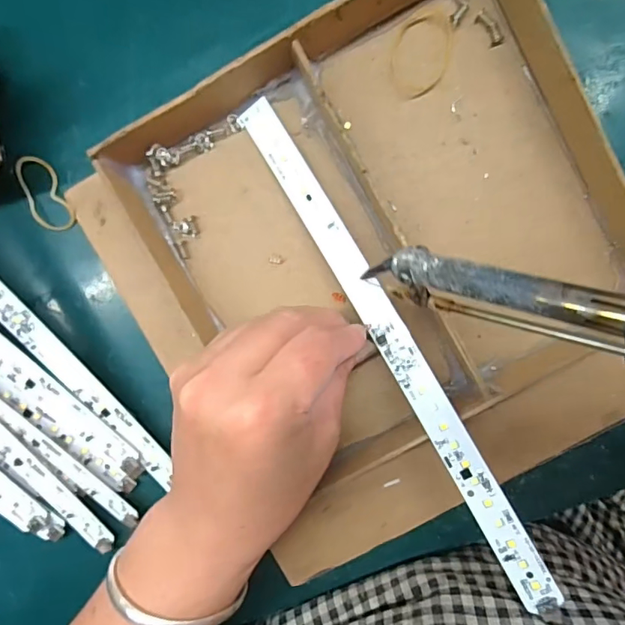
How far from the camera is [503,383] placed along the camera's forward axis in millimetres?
241

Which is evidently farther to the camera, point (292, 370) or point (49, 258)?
point (49, 258)

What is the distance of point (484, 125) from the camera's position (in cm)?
25.7

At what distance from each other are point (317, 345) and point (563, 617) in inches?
6.66

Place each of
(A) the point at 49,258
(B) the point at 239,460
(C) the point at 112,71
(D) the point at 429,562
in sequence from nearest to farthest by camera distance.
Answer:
1. (B) the point at 239,460
2. (D) the point at 429,562
3. (C) the point at 112,71
4. (A) the point at 49,258

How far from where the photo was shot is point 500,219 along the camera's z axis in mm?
259

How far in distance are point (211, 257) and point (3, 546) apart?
0.211 m

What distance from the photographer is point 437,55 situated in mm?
258

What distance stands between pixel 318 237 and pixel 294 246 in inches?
0.75

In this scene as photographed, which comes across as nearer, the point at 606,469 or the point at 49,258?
the point at 606,469

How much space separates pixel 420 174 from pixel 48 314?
0.224 meters

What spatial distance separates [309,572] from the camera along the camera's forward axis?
27.7cm

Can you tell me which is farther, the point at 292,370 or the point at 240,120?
the point at 240,120

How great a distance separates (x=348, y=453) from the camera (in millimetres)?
267

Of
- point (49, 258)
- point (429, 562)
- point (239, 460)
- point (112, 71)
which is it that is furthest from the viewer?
point (49, 258)

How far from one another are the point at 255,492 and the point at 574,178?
223mm

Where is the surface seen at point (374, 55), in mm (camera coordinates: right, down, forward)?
(33, -135, 262)

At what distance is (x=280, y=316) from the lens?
0.704ft

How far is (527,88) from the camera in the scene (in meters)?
0.255

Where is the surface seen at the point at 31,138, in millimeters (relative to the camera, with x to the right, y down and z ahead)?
(-150, -93, 280)

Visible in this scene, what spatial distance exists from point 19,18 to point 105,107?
6.6 centimetres

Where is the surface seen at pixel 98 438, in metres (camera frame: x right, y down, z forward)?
(-0.116, 0.069, 0.274)

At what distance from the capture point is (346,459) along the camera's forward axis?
0.265 metres
